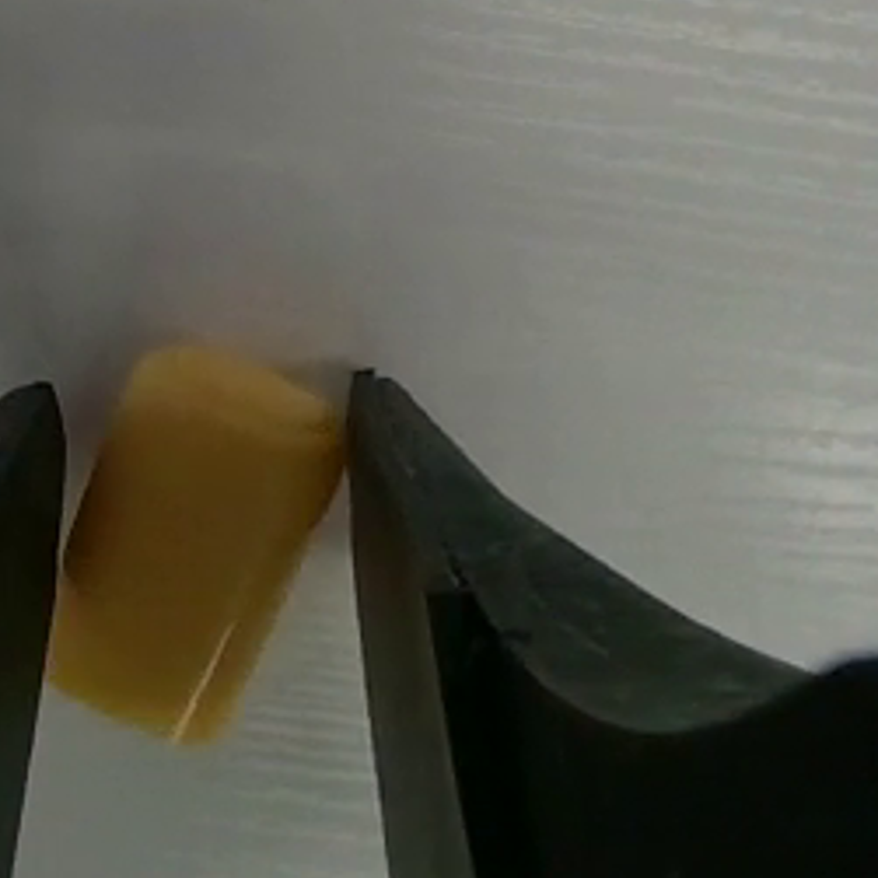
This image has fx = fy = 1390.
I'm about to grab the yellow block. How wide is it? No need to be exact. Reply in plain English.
Around 23 mm across.
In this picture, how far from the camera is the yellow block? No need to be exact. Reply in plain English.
139 mm or so.
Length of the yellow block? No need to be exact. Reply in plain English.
About 39 mm.
